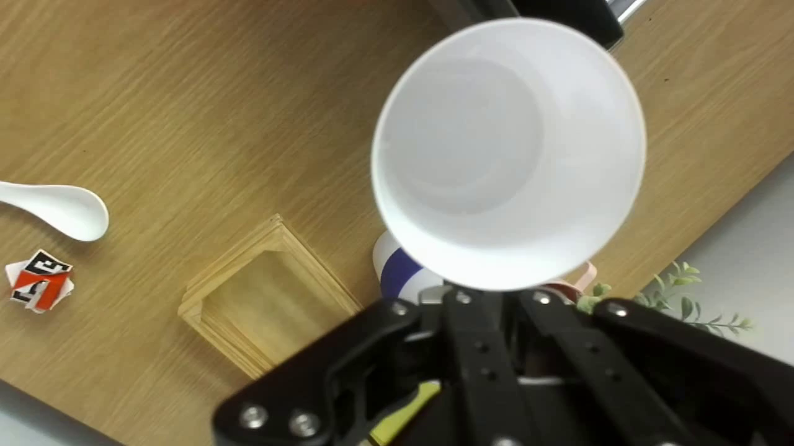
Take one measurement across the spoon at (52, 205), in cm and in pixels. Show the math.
True size ≈ 3.3 cm
Endpoints: (45, 221), (63, 185)
Size in the image = sqrt((63 - 45)^2 + (221 - 185)^2) = 40 px
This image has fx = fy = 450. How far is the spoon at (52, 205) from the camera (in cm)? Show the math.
Distance = focal length * true size / size in the image = 450 * 3.3 / 40 = 37.1 cm
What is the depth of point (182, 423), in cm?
48.0
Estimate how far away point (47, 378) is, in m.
0.424
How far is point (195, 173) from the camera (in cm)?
40.5
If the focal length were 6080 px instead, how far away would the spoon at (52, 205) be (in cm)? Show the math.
Distance = focal length * true size / size in the image = 6080 * 3.3 / 40 = 501.6 cm
